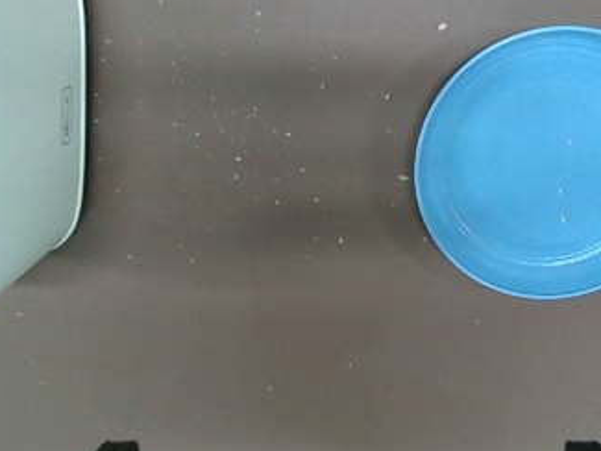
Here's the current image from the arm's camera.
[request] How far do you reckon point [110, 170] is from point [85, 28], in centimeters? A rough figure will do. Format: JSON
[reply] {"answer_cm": 10}
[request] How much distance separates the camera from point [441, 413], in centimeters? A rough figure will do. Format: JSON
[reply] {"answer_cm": 59}
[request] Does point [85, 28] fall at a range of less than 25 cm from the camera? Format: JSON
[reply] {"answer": false}
